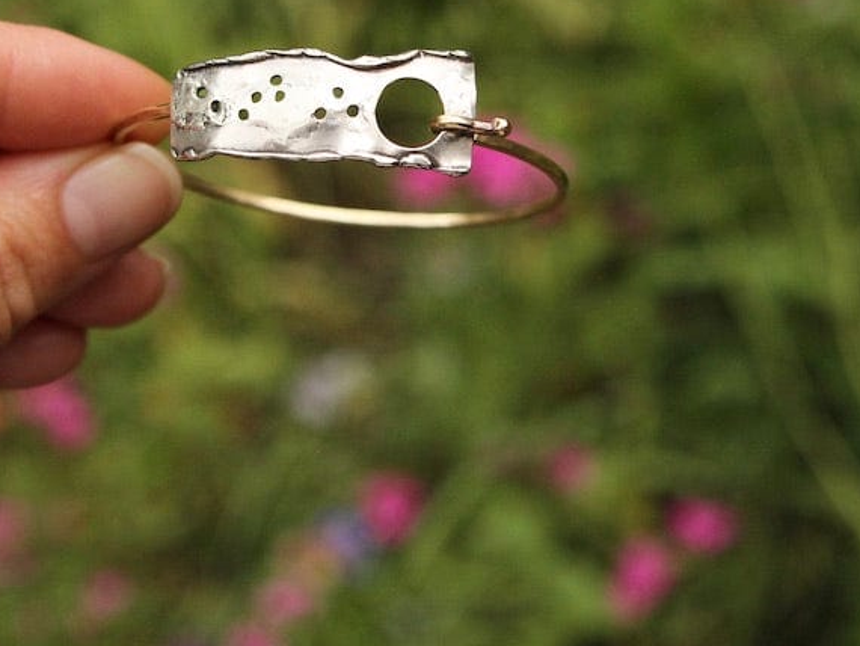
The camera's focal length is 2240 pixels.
Query: What's your best estimate of how long the jewelry at (335,126) is (cm)?
Result: About 6.0 cm
Query: Work out whether the pink flower at (479,181) or the gold wire bangle at (383,216) is the more distant one.
Result: The pink flower
Query: Which is greater in size, the pink flower at (479,181) or the gold wire bangle at (383,216)?
Result: The gold wire bangle
Query: the depth at the jewelry at (335,126) (cm)?
Result: About 30.0 cm
